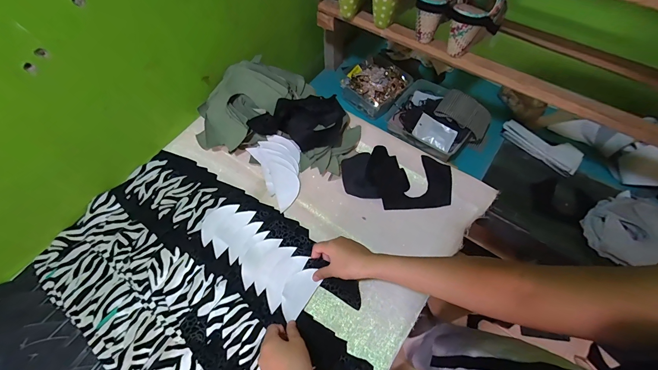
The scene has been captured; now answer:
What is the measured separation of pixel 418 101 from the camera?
85.6cm

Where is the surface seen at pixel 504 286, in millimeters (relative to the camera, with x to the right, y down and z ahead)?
(202, 117, 356)

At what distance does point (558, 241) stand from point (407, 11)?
24.81 inches

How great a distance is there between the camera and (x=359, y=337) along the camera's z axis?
49.6 cm

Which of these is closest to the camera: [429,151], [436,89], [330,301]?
[330,301]

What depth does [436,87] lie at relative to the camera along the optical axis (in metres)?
0.850

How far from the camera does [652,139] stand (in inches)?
21.02

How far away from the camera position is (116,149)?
2.044 feet

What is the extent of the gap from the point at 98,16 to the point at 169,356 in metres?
0.555

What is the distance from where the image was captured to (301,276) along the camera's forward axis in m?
0.530

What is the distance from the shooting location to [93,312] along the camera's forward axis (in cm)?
49.9

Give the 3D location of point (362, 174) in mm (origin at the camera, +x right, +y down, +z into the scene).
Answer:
(67, -22, 612)

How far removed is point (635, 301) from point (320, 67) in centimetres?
92.5

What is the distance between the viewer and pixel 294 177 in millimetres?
626

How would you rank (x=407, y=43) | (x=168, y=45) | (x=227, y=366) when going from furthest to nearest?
1. (x=407, y=43)
2. (x=168, y=45)
3. (x=227, y=366)

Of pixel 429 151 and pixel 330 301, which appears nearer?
pixel 330 301

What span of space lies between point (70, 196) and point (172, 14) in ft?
1.297

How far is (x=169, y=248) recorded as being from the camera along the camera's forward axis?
0.550m

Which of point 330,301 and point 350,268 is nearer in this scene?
point 350,268

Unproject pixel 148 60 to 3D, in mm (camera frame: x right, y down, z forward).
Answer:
(-344, -238, 587)

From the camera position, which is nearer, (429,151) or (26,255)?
(26,255)

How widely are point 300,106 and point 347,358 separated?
1.570ft

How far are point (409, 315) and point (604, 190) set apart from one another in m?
0.648
